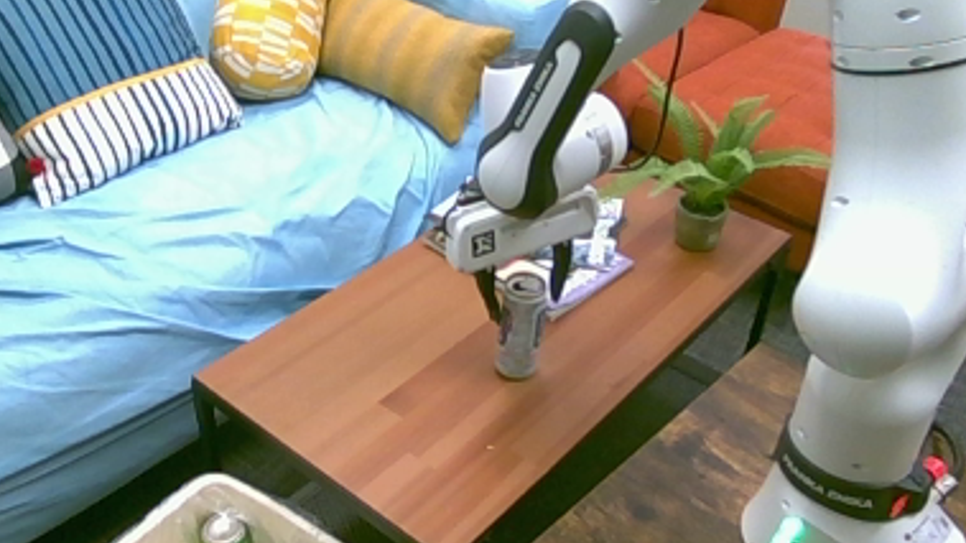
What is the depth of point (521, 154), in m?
1.010
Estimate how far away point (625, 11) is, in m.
0.900
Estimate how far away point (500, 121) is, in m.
1.128
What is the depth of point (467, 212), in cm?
119.8
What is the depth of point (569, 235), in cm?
126.0
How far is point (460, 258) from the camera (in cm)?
120.9
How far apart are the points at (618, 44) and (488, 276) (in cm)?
40.8
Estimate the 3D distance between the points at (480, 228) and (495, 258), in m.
0.052
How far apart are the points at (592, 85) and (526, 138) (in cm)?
9.2
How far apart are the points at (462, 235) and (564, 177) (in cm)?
19.2
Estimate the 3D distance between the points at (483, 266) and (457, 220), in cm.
7.1
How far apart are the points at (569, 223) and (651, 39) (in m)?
0.366
